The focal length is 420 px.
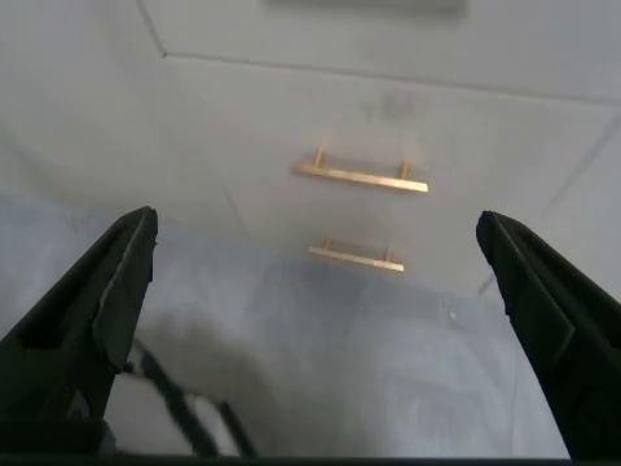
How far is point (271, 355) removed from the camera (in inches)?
31.73

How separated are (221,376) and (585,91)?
70.6cm

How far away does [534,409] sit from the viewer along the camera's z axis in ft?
2.358

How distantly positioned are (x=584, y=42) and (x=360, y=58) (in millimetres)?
177

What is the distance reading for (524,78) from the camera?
37.6cm

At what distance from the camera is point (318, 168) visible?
534mm

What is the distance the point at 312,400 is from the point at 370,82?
0.568 m

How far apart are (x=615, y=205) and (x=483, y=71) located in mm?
258

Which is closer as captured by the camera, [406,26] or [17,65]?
[406,26]

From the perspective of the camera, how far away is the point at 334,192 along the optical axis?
616 mm

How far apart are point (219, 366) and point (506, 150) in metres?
0.621

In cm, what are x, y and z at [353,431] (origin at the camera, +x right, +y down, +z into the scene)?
(7.3, 34.3, 73.3)

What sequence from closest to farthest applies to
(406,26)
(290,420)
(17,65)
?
(406,26) → (17,65) → (290,420)

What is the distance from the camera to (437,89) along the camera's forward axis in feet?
1.343

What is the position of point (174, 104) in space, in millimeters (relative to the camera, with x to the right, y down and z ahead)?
(-176, -166, 535)

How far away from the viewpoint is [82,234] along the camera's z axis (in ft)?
3.197

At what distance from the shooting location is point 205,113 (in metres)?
0.536

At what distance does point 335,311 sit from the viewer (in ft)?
2.727

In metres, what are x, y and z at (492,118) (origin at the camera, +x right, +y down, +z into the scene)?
(0.178, -0.113, 0.425)

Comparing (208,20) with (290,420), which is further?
(290,420)

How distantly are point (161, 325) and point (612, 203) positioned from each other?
77.6cm

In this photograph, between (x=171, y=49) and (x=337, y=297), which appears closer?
(x=171, y=49)

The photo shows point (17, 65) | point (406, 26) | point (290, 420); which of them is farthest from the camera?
point (290, 420)
